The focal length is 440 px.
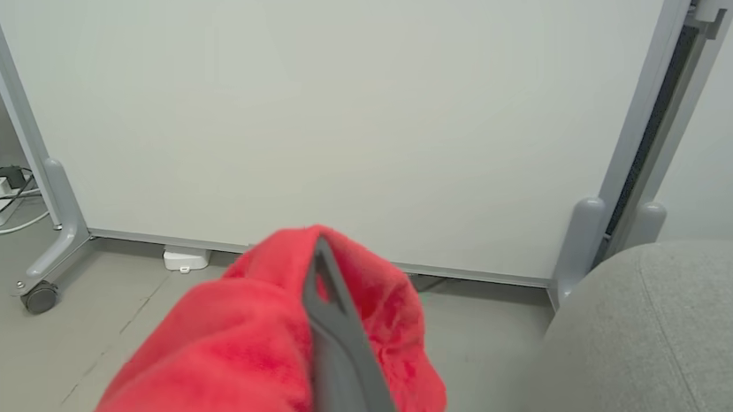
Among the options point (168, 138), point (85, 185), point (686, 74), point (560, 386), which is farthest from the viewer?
point (85, 185)

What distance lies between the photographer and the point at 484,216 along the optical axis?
715 mm

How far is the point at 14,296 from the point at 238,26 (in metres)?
0.71

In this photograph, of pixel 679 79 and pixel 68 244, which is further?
pixel 68 244

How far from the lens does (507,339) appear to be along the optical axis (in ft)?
2.46

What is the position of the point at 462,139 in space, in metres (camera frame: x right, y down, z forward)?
(0.136, -0.096, 0.652)

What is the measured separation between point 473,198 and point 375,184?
15.3 cm

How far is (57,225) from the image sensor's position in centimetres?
96.8

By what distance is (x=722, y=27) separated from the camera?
21.36 inches

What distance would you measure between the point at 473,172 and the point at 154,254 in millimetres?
687

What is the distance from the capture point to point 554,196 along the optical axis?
0.68 meters

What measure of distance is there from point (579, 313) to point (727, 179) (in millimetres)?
380

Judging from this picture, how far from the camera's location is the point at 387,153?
677 mm

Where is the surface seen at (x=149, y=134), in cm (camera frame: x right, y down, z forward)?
(-37.7, -12.5, 70.9)

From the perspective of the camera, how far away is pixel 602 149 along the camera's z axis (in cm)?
63.8

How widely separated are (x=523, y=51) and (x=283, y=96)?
32.9cm

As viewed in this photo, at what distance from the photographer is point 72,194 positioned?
0.81 metres

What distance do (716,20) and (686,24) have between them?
30mm

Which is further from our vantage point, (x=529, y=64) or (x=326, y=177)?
(x=326, y=177)

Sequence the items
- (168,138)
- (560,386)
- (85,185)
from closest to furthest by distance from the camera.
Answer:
(560,386) → (168,138) → (85,185)

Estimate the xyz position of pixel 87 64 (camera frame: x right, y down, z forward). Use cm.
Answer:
(-45.7, -23.4, 65.3)

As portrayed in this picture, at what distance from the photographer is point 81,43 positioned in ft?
2.09

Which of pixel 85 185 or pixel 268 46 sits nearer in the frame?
pixel 268 46
